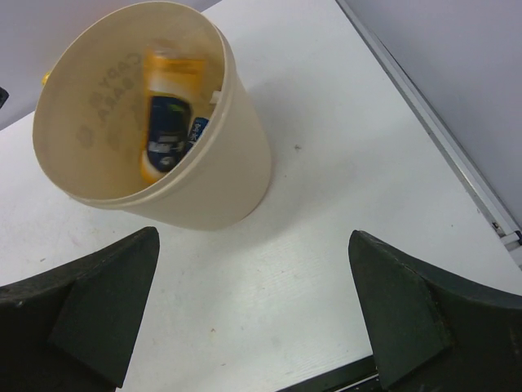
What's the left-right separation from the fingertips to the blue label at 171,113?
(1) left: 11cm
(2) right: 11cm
(1)
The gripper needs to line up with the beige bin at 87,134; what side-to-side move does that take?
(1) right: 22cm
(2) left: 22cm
(2)
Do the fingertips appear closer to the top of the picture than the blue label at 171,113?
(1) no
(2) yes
(1)
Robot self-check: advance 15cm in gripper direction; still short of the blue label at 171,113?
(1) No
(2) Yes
(2)
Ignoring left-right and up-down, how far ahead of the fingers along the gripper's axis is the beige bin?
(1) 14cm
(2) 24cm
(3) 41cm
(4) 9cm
(2)
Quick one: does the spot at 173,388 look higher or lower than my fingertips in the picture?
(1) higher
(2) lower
(2)
